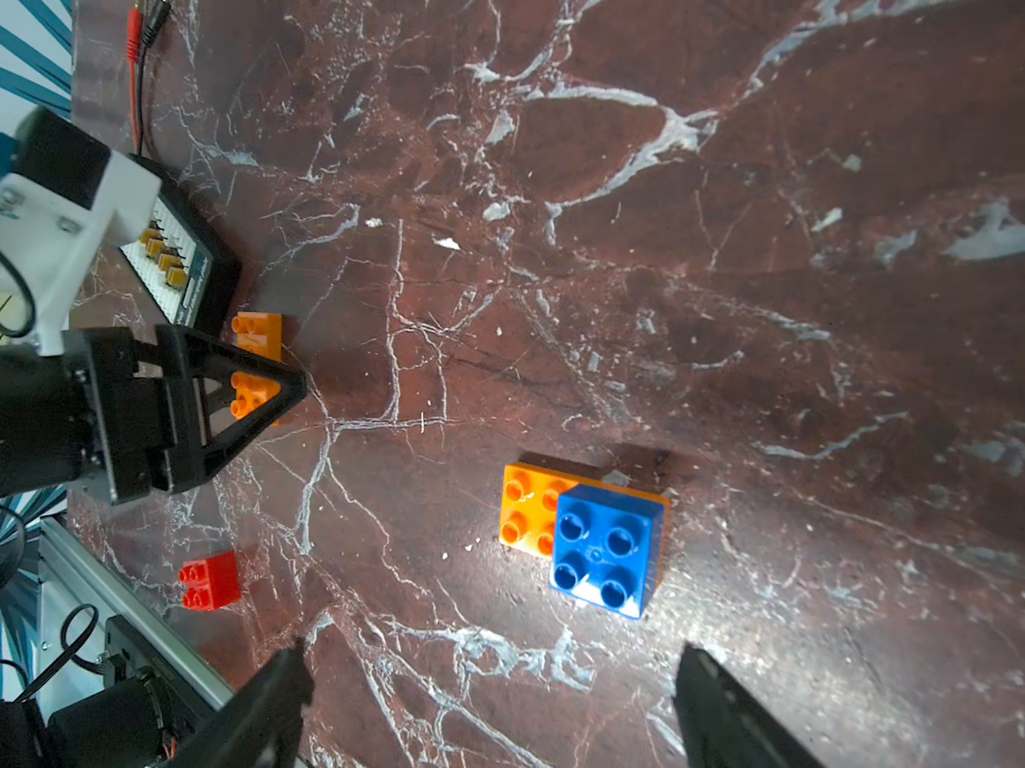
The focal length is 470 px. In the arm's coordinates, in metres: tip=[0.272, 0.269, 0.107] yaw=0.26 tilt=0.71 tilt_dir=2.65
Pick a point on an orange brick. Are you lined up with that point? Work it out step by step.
Orange brick: at (532, 487)
Spot straight below the gripper: (598, 573)
Gap right in the image ≈ -0.033 m
Gap up in the image ≈ 0.020 m
Image right, in the arm's axes = (cos(yaw), sin(yaw)) = (cos(0.26), sin(0.26)) = (0.966, 0.257)
Image up, in the arm's axes = (-sin(yaw), cos(yaw)) = (-0.257, 0.966)
Move = gap right × image right + gap up × image up = -0.033 × (0.966, 0.257) + 0.020 × (-0.257, 0.966) = (-0.037, 0.011) m
Target = tip + move = (0.272, 0.269) + (-0.037, 0.011) = (0.235, 0.280) m
Distance to move = √((-0.037)² + 0.011²) = 0.039 m
Lined up (within 0.02 m)? 0.039 ≥ 0.02, so no
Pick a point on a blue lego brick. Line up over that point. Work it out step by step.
Blue lego brick: at (606, 524)
Spot straight below the gripper: (598, 573)
Gap right in the image ≈ 0.003 m
Gap up in the image ≈ 0.015 m
Image right, in the arm's axes = (cos(yaw), sin(yaw)) = (cos(0.26), sin(0.26)) = (0.966, 0.257)
Image up, in the arm's axes = (-sin(yaw), cos(yaw)) = (-0.257, 0.966)
Move = gap right × image right + gap up × image up = 0.003 × (0.966, 0.257) + 0.015 × (-0.257, 0.966) = (-0.001, 0.015) m
Target = tip + move = (0.272, 0.269) + (-0.001, 0.015) = (0.271, 0.284) m
Distance to move = √((-0.001)² + 0.015²) = 0.015 m
Lined up before the move (within 0.02 m)? 0.015 < 0.02, so yes
